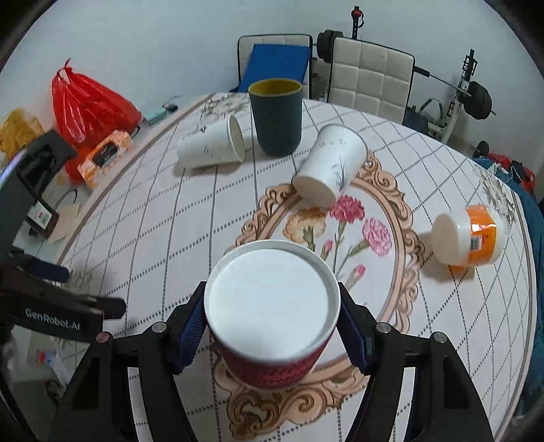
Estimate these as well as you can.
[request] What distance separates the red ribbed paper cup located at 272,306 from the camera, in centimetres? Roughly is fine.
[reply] 9 centimetres
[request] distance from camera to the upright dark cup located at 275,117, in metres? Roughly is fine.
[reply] 0.21 metres
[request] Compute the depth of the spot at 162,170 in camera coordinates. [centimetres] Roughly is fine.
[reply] 29 centimetres
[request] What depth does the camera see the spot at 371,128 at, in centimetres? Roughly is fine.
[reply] 31 centimetres
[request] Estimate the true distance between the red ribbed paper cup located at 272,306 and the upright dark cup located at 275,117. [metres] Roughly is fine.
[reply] 0.20 metres
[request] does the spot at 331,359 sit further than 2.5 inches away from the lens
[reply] Yep
